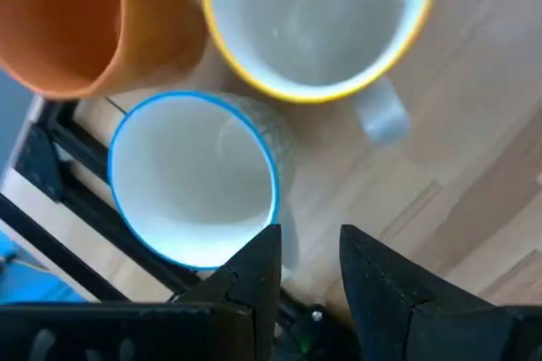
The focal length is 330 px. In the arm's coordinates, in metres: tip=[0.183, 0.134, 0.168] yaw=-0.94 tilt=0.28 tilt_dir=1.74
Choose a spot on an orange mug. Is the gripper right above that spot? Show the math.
Orange mug: pixel (62, 40)
Where the gripper would land: (349, 160)
Error right in the image ~ -0.173 m
Error up in the image ~ 0.085 m
Image right, in the arm's axes = (cos(yaw), sin(yaw)) = (cos(-0.94), sin(-0.94)) = (0.590, -0.808)
Image up, in the arm's axes = (-sin(yaw), cos(yaw)) = (0.808, 0.590)
Move = error right * image right + error up * image up = -0.173 * (0.590, -0.808) + 0.085 * (0.808, 0.590) = (-0.033, 0.190) m
Goal = tip + move = (0.183, 0.134) + (-0.033, 0.190) = (0.150, 0.324) m
Length of the move = sqrt((-0.033)**2 + 0.190**2) = 0.193 m
Lined up (within 0.02 m)? 0.193 >= 0.02, so no
